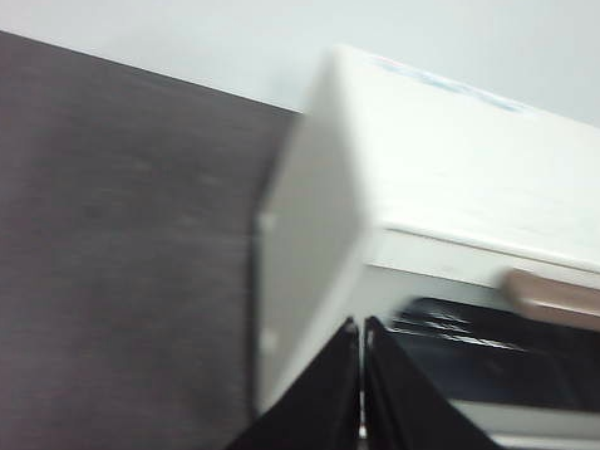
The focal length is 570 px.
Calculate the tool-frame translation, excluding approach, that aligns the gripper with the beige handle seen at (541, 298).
87mm right, 73mm down
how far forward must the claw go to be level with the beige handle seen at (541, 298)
140mm
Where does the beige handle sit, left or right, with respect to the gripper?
Right
